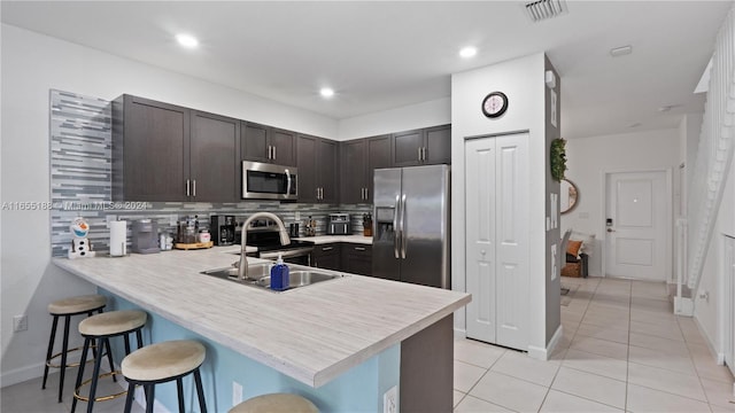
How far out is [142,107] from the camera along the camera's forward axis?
118 inches

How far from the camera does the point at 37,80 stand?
2.71 m

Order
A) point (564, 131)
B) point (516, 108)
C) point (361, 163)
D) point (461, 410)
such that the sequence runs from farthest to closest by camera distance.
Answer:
point (564, 131), point (361, 163), point (516, 108), point (461, 410)

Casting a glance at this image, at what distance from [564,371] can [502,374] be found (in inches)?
20.5

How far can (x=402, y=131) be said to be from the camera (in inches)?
178

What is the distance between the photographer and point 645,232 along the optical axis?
6125 mm

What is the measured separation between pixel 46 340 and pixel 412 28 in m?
3.80

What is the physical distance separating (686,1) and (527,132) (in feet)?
4.14

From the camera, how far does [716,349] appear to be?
2979 mm

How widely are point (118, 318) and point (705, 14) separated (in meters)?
4.45

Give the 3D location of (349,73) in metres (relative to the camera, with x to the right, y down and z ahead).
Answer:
(-0.18, -1.36, 3.54)

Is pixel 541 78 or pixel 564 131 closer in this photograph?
pixel 541 78

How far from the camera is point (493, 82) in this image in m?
3.27

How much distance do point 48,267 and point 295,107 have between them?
10.1 feet

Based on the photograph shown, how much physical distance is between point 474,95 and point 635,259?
5.12 m

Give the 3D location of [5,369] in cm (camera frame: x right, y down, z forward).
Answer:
(-271, 123, 259)

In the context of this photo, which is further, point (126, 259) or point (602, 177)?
point (602, 177)

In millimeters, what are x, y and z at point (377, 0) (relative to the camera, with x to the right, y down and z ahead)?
(64, -1359, 2277)

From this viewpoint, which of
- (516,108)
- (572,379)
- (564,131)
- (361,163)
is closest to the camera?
(572,379)

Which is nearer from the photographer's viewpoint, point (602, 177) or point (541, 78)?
point (541, 78)

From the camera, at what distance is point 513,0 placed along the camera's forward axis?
227cm

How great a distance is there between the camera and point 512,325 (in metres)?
3.19

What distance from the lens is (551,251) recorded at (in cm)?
322
